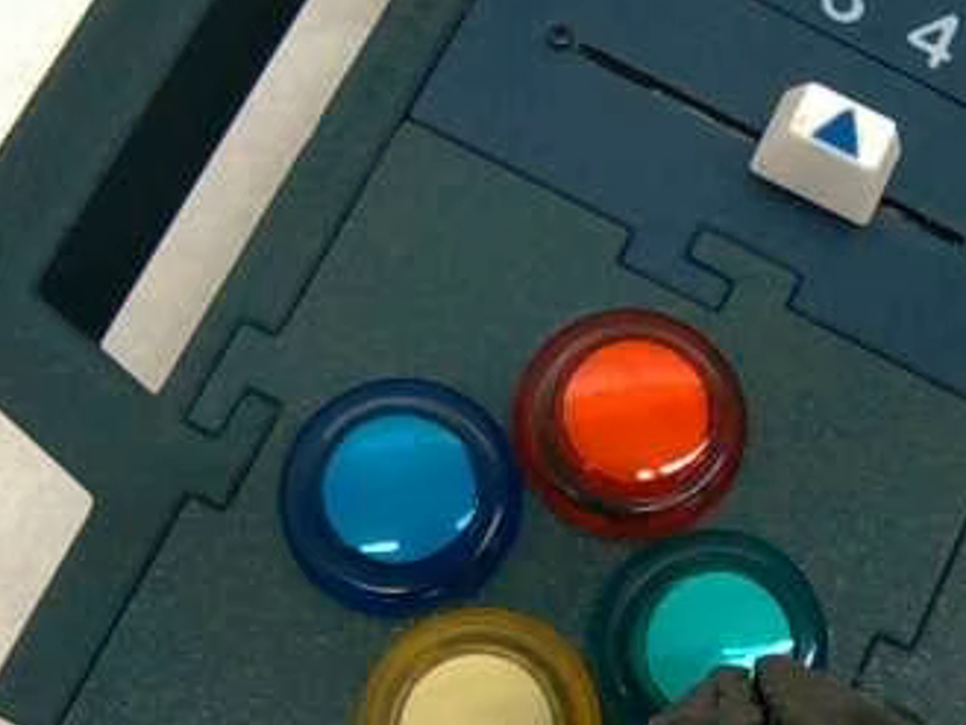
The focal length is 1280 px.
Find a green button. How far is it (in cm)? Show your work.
Position in the image: (706, 629)
Edge pixels: (592, 660), (807, 580)
Apparent size = sqrt((807 - 592)^2 + (660 - 580)^2) = 229 px
Actual size: about 3.1 cm
Depth = focal length * actual size / apparent size = 1280 * 3.1 / 229 = 17.3 cm
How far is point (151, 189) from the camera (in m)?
0.190
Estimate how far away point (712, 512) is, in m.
0.178
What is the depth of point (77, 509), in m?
0.252
